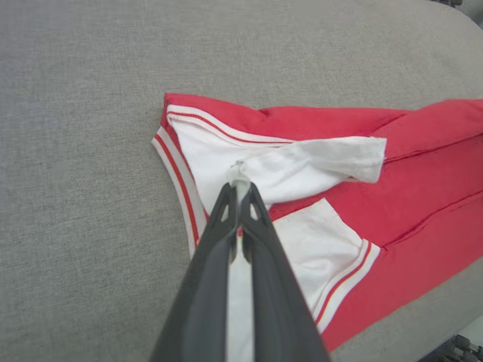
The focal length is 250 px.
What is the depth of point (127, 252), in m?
0.165
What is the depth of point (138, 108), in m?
0.201
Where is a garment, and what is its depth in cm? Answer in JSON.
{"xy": [454, 197], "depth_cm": 25.2}
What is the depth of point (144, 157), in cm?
18.8
